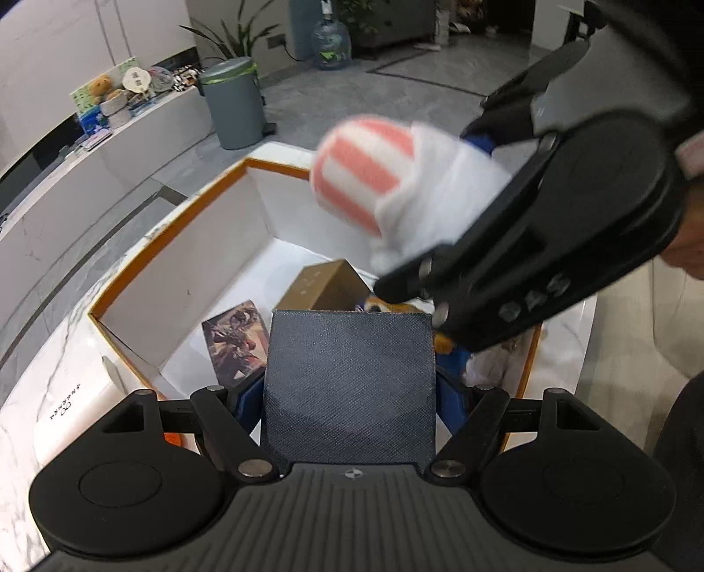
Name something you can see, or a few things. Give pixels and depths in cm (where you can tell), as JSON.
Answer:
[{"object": "white pouch", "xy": [75, 409]}, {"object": "picture card", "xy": [236, 341], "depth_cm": 28.4}, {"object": "grey bin", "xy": [236, 105], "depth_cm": 119.5}, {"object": "brown carton", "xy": [324, 286], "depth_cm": 27.1}, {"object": "plush toy", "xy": [383, 176], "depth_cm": 11.8}, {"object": "dark grey textured box", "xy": [350, 378], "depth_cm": 11.3}]

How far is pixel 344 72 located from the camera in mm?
1960

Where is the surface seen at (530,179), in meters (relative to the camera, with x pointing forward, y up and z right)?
(0.080, 0.032, 0.051)

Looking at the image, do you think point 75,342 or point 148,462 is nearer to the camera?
point 148,462

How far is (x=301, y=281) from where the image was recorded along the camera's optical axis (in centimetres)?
29.2

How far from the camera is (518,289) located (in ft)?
0.23

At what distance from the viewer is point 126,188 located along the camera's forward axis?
1259mm

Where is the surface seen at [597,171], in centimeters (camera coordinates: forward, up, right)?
(5.8, 2.9, 5.8)

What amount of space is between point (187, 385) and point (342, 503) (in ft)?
0.93

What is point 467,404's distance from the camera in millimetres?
95

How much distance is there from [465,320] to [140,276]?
273 millimetres

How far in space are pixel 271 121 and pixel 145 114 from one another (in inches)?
26.19

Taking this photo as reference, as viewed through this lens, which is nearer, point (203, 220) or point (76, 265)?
point (203, 220)

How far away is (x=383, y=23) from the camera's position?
6.416ft

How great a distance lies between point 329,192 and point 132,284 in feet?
0.70

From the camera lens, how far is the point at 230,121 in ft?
4.11

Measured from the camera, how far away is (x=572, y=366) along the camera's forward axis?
23.8cm

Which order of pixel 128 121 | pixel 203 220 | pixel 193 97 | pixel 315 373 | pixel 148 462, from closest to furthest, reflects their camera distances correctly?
pixel 148 462 < pixel 315 373 < pixel 203 220 < pixel 128 121 < pixel 193 97
